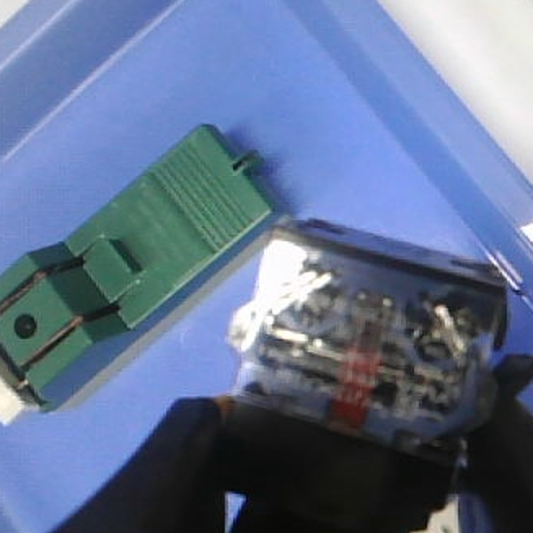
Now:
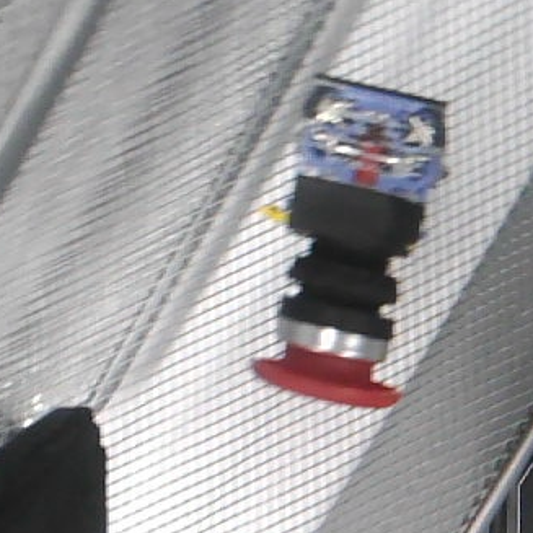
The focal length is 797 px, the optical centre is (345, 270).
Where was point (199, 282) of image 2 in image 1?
out of view
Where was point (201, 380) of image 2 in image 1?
out of view
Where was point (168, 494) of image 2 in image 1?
out of view
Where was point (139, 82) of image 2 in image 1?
out of view
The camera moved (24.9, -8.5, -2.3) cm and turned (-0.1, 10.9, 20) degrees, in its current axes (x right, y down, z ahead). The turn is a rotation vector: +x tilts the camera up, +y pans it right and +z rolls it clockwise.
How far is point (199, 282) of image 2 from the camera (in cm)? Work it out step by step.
Same point in image 1: out of view, so can't triangulate
Estimated depth ≈ 32.6 cm
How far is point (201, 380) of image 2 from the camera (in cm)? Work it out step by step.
Same point in image 1: out of view, so can't triangulate
Estimated depth ≈ 32.5 cm
